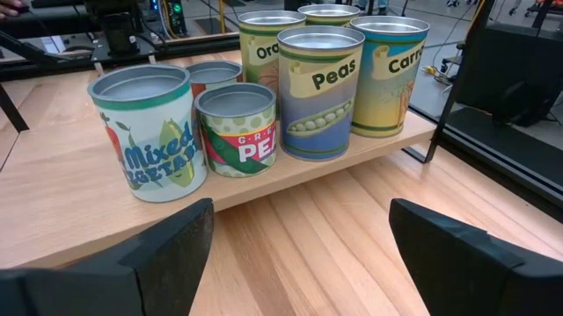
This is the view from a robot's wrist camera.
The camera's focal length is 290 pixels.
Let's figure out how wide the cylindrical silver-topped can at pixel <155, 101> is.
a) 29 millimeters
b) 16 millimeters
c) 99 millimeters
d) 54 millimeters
d) 54 millimeters

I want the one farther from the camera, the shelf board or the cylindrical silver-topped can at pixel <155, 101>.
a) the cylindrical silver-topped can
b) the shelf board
b) the shelf board

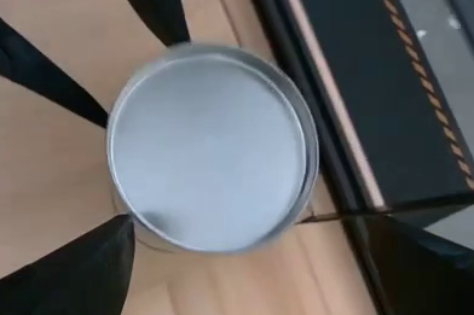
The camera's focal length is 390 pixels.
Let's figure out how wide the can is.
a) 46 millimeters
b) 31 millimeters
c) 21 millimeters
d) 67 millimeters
d) 67 millimeters

